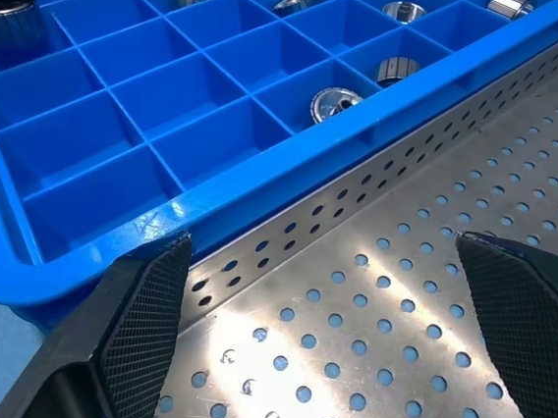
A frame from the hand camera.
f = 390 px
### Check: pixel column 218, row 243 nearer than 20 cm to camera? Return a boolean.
true

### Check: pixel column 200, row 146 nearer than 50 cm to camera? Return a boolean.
true

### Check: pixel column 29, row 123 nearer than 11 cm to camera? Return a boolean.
false

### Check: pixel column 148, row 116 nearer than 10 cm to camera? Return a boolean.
false

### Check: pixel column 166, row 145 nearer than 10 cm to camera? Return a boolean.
false

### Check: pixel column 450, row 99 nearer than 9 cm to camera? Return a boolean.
false

